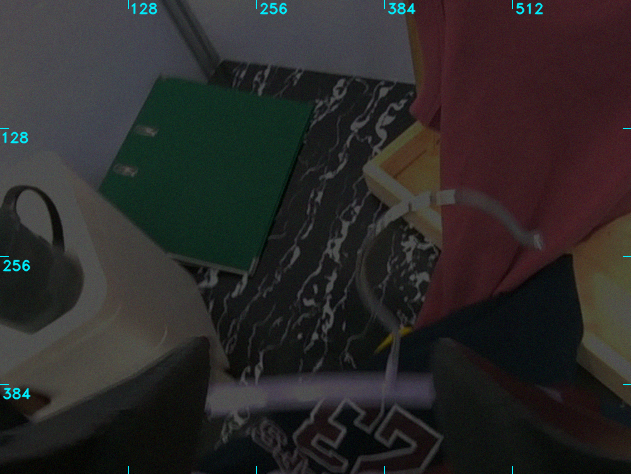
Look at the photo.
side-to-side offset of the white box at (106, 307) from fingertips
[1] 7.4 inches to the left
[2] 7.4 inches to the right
1
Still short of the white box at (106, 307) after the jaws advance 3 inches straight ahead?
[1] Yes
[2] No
1
